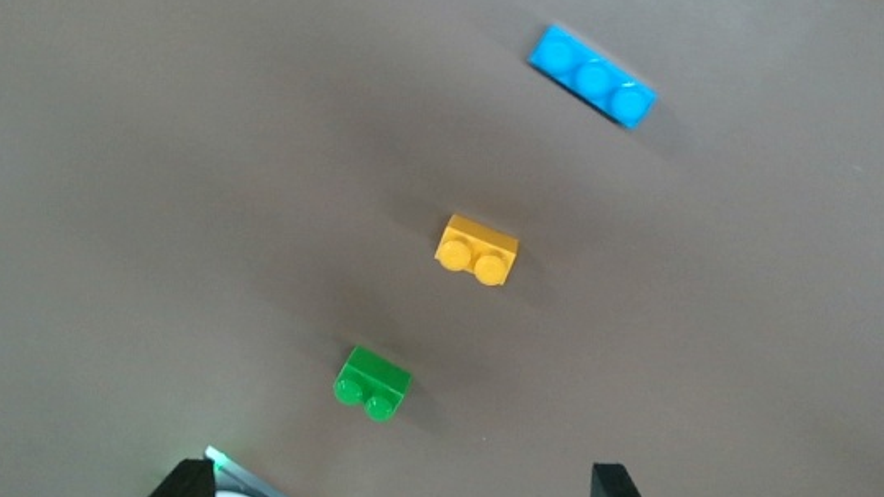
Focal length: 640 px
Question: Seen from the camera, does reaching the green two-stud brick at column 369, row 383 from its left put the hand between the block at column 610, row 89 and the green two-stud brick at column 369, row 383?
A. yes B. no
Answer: B

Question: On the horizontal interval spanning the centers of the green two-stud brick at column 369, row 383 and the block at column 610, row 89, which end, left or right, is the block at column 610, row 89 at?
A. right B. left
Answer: A

